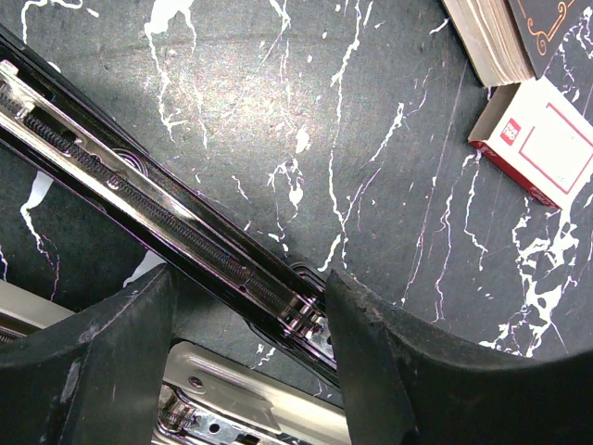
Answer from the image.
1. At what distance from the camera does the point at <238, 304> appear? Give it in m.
0.14
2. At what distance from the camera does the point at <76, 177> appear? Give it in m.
0.11
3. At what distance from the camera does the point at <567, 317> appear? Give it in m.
0.25
